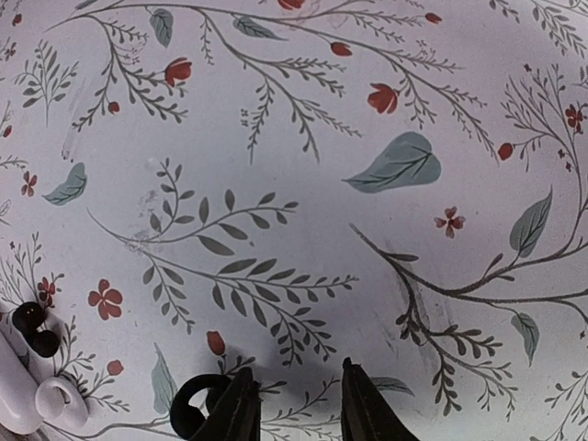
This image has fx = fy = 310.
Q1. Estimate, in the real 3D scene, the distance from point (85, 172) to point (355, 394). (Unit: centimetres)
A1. approximately 12.5 centimetres

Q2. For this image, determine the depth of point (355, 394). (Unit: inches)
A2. approximately 3.0 inches

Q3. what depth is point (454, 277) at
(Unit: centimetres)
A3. approximately 10.0 centimetres

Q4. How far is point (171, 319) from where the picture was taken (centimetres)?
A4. approximately 10.4 centimetres

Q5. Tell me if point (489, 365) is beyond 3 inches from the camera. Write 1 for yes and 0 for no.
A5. 1

